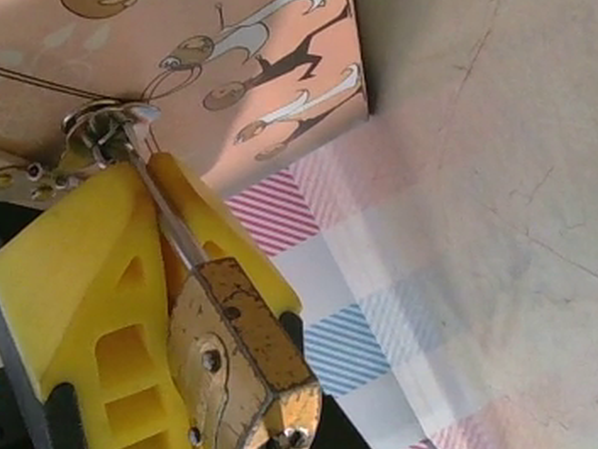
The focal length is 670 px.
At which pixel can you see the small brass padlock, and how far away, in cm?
[232, 363], 9.8 cm

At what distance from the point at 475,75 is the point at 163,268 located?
0.075 metres

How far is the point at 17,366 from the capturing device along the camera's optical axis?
0.405 ft

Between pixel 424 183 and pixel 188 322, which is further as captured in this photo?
pixel 424 183

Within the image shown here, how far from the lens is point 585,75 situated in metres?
0.101

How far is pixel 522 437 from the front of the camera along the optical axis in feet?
0.838

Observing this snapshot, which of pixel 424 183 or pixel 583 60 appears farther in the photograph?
pixel 424 183

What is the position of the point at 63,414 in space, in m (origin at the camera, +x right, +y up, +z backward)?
(-0.041, -0.033, -0.113)

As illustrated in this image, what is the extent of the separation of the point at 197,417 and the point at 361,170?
21.3cm

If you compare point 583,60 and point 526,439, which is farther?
point 526,439

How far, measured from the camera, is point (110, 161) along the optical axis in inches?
5.29

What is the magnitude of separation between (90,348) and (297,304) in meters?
0.042

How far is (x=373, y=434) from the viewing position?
736 mm

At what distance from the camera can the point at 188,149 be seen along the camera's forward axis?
18.1 cm

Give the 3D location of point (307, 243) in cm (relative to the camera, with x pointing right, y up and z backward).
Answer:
(0.9, -2.1, -73.9)

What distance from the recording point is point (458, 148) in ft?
0.558

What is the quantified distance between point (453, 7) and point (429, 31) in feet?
0.057

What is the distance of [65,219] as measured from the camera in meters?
0.123
